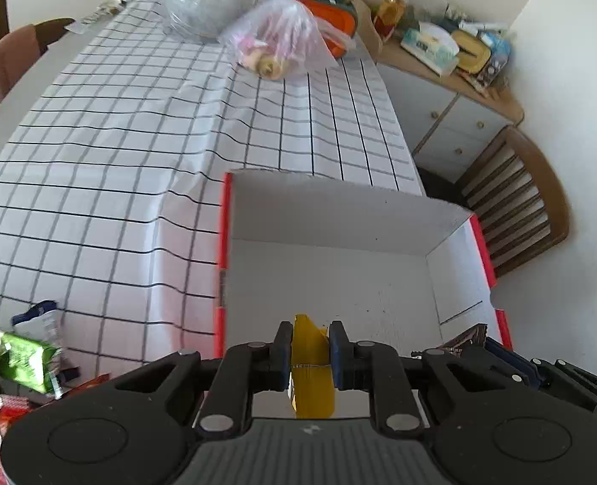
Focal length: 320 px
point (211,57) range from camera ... 53 cm
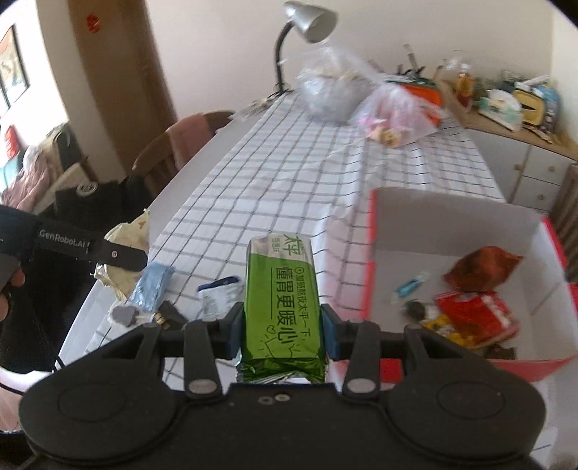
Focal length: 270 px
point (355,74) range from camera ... 63 cm
